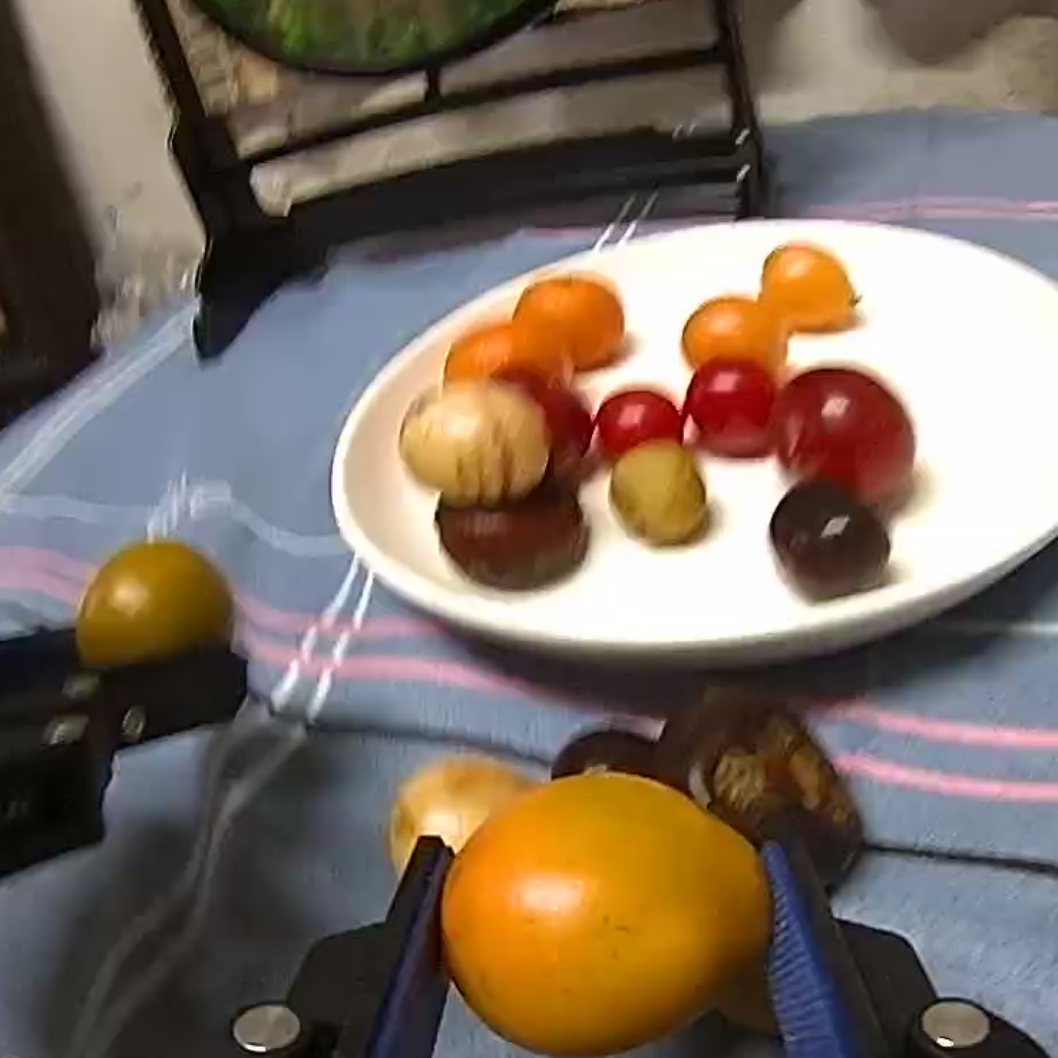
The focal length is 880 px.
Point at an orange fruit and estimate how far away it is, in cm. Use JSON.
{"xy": [607, 906], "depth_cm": 9.8}
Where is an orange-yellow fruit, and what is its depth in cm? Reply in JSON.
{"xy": [152, 602], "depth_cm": 17.3}
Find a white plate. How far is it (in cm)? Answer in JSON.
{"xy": [1012, 383], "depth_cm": 26.5}
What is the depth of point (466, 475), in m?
0.225
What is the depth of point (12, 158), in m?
1.097
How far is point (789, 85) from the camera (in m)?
0.920
